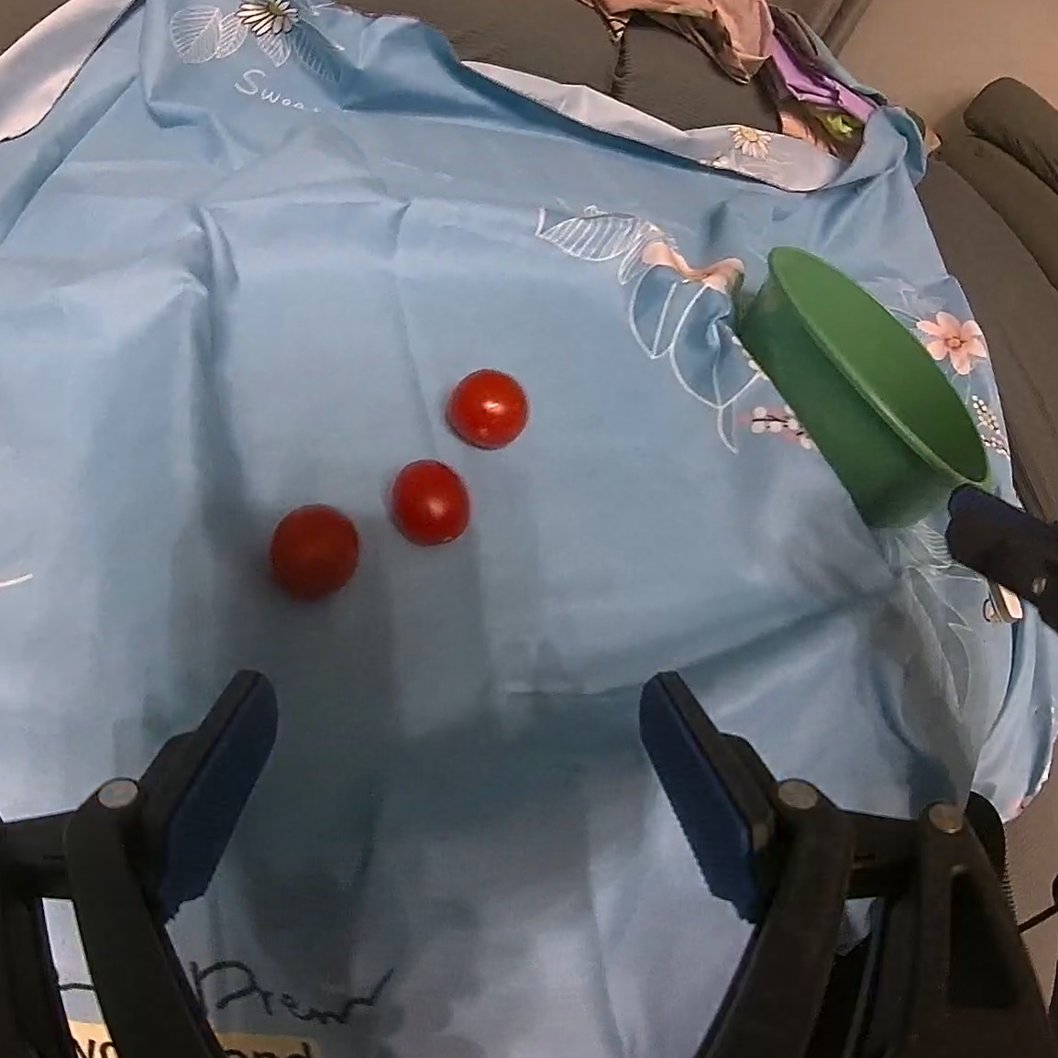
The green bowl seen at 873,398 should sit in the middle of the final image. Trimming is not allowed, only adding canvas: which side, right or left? Right
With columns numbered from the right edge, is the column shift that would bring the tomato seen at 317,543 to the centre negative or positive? Negative
